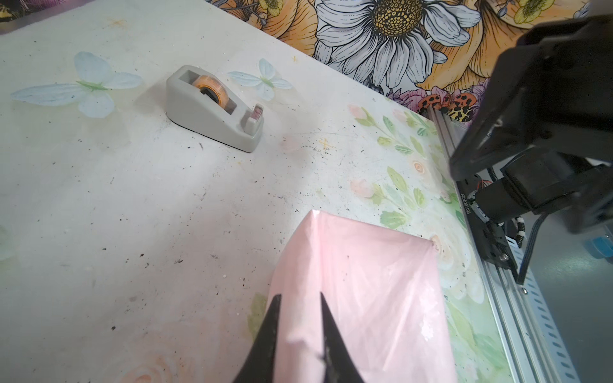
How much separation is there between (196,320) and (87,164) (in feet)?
0.593

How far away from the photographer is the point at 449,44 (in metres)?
0.500

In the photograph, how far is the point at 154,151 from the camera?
247 millimetres

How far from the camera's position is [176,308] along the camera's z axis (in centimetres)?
18.1

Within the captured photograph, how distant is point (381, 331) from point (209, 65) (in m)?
0.407

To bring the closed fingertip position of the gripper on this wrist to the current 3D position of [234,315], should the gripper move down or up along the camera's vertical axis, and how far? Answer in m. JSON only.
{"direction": "down", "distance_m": 0.059}

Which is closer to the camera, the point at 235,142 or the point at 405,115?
the point at 235,142

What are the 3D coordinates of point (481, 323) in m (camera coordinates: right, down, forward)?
(0.241, 0.172, 0.284)

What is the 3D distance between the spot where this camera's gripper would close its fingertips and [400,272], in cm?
5.7

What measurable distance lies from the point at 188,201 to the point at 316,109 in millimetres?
272

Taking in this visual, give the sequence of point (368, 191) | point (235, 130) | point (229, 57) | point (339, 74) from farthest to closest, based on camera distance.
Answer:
point (339, 74), point (229, 57), point (368, 191), point (235, 130)

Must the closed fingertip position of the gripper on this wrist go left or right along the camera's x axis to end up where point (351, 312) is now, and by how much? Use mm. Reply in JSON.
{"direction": "right", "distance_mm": 24}

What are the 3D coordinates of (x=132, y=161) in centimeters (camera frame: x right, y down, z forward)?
(-17.9, -2.2, 23.2)

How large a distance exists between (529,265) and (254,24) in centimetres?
73.0

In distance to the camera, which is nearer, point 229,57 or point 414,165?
point 229,57

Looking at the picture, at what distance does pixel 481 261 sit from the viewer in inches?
13.74

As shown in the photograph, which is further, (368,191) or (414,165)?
(414,165)

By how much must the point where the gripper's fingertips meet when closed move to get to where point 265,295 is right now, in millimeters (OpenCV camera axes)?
(-31, 50, 116)

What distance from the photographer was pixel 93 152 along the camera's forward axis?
22.3 centimetres

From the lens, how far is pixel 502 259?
0.352 meters

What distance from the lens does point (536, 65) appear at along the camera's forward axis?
12.5cm

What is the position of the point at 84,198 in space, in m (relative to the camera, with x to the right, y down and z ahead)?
(-0.199, 0.013, 0.199)

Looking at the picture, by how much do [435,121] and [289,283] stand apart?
628 millimetres

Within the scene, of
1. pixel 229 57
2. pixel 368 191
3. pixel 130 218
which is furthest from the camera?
pixel 229 57

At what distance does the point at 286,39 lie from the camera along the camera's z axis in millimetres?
556

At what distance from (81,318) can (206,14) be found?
50.3 cm

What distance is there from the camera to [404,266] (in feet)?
0.376
